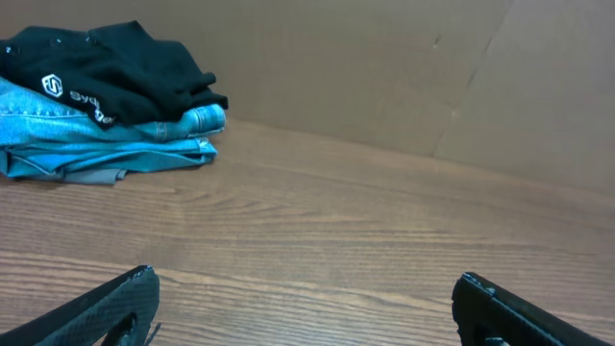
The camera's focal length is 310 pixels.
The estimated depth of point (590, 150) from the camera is 27.1 inches.
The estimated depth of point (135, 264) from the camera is 10.9 inches.
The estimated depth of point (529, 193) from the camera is 25.0 inches.
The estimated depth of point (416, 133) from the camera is 25.2 inches.
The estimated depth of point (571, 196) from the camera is 26.6 inches.
